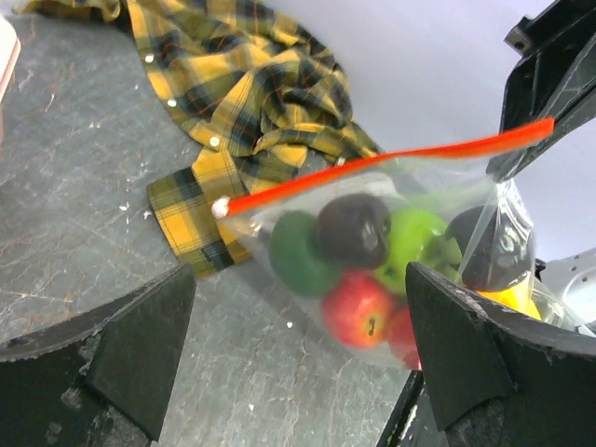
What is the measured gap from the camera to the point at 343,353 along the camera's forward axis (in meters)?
0.420

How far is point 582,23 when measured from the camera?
19.9 cm

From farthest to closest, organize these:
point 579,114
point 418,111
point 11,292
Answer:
point 418,111, point 11,292, point 579,114

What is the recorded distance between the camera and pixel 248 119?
0.522m

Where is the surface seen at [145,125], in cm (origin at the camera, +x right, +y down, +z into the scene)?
(-21.3, -13.2, 48.7)

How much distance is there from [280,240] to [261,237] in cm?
2.2

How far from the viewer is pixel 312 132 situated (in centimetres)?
57.7

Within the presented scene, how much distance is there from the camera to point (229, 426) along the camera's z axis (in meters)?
0.321

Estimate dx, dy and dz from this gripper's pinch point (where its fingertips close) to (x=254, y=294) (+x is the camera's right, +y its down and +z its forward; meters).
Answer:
(-0.053, 0.062, 0.263)

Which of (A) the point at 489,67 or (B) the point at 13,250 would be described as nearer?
(B) the point at 13,250

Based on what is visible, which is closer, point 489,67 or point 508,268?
point 508,268

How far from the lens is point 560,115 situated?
0.655 feet

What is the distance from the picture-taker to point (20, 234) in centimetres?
33.4

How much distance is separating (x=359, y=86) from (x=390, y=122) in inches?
3.96

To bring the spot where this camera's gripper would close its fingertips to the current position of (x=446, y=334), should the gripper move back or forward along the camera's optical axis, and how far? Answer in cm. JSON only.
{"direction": "back", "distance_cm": 4.3}

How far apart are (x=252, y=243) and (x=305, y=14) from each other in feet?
2.092

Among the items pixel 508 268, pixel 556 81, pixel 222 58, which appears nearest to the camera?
pixel 556 81

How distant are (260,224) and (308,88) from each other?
0.348 meters

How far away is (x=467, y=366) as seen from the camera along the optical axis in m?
0.092

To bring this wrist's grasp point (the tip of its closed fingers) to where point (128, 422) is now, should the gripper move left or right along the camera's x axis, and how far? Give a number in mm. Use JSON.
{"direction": "left", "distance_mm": 43}

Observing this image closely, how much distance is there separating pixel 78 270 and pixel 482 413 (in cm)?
35.9

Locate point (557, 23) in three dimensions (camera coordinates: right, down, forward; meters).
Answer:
(0.155, -0.122, 0.220)

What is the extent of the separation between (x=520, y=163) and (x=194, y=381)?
0.313 m

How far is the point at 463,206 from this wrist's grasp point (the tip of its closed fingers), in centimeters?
13.8

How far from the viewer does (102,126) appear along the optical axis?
0.453 m

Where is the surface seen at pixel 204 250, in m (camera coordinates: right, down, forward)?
(-0.112, 0.031, 0.408)

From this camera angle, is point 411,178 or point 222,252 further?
point 222,252
